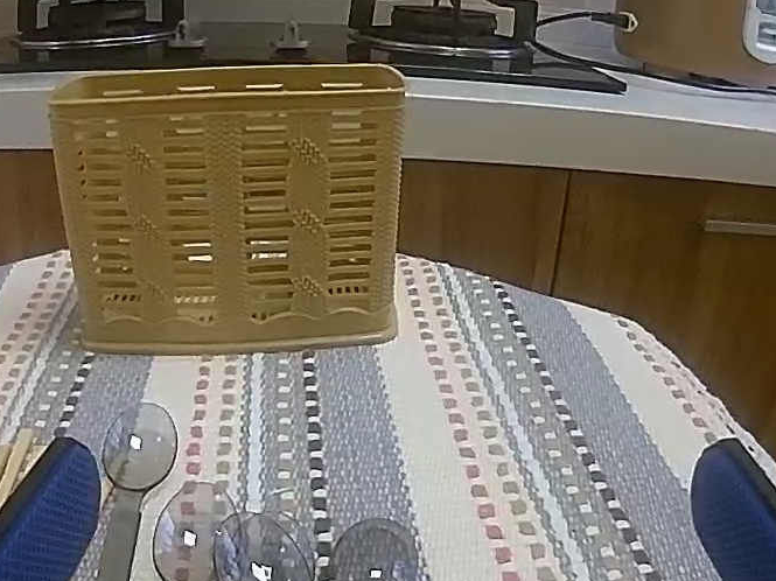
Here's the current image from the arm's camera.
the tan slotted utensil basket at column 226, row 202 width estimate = 18 centimetres
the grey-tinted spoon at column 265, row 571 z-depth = 25 centimetres
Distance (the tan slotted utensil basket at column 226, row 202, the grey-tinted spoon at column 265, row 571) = 18 centimetres
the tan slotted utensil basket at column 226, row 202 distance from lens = 35 centimetres
